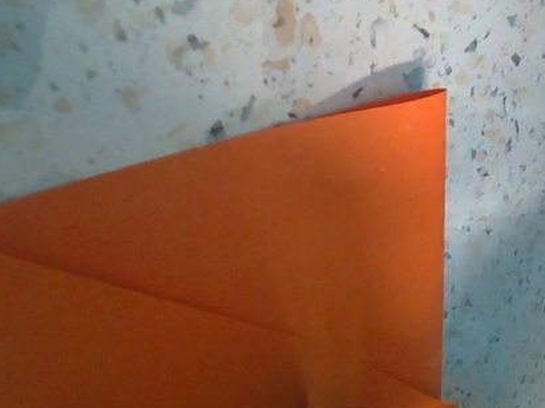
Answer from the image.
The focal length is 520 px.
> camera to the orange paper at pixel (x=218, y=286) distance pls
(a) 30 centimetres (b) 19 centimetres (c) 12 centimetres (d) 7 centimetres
d
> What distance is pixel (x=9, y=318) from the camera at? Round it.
6 centimetres
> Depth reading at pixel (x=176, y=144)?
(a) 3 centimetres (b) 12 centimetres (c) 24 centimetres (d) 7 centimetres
d
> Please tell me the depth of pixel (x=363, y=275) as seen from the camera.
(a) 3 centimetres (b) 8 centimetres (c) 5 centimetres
b
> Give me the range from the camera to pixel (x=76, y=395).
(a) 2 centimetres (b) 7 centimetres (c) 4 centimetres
b
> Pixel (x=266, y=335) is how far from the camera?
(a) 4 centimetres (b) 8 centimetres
b
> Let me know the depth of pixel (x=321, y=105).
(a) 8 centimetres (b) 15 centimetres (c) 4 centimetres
a
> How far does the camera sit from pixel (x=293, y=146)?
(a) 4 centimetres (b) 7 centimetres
b
